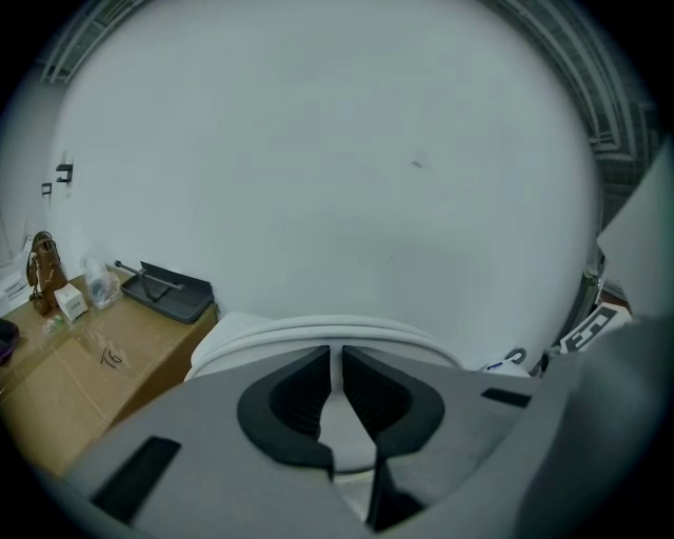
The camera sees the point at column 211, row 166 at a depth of 24.3 cm.
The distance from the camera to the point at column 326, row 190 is 27.8 cm.
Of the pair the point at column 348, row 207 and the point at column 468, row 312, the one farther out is the point at column 468, row 312.
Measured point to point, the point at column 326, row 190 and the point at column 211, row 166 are 25.0 cm apart.
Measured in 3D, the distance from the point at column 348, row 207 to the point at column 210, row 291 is 36.3 cm.
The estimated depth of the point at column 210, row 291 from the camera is 31.9 cm.
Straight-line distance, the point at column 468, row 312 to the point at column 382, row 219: 38.4 cm.
